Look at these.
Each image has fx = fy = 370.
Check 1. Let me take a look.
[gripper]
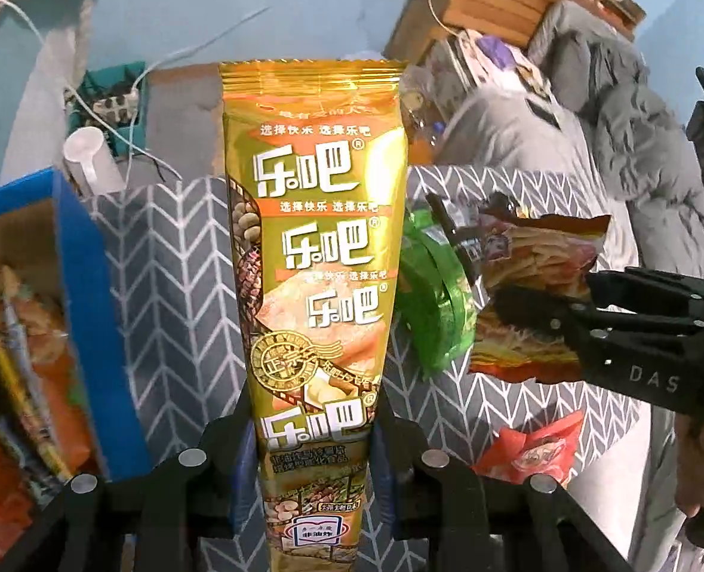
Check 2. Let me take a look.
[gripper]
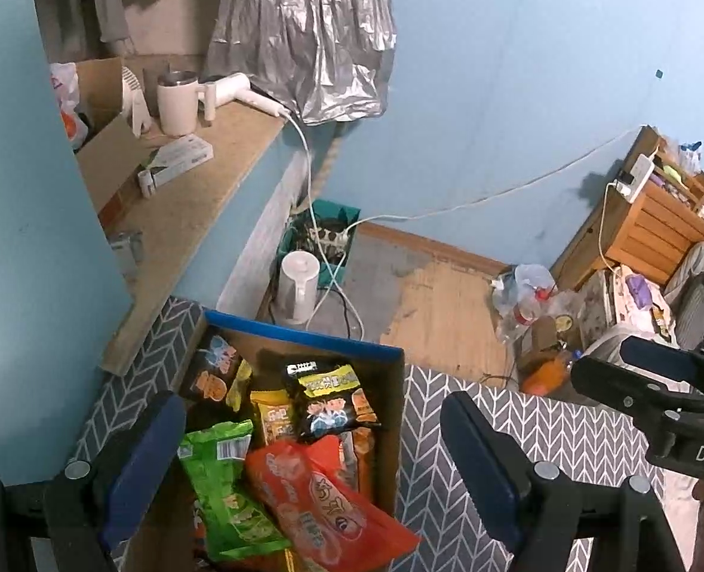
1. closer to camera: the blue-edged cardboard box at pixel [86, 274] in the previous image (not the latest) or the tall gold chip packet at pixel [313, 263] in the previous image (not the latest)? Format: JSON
{"estimate": "tall gold chip packet"}
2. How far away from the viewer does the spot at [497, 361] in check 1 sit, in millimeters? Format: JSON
{"estimate_mm": 174}
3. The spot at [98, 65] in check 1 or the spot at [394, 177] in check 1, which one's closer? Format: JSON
{"estimate": "spot at [394, 177] in check 1"}
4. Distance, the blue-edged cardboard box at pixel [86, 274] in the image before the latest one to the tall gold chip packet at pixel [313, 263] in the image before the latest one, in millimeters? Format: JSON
{"estimate_mm": 193}
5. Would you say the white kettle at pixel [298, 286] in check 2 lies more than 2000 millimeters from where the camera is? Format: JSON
{"estimate": false}
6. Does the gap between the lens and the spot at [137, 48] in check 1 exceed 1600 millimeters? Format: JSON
{"estimate": false}
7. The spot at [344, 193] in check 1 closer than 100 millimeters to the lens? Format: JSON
{"estimate": true}
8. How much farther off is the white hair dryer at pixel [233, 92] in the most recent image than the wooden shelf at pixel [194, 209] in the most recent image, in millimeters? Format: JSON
{"estimate_mm": 225}
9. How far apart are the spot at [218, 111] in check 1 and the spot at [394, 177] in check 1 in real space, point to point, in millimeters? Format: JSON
{"estimate_mm": 1303}
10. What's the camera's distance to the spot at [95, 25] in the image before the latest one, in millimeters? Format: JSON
{"estimate_mm": 731}
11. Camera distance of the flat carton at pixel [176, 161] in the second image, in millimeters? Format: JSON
{"estimate_mm": 588}
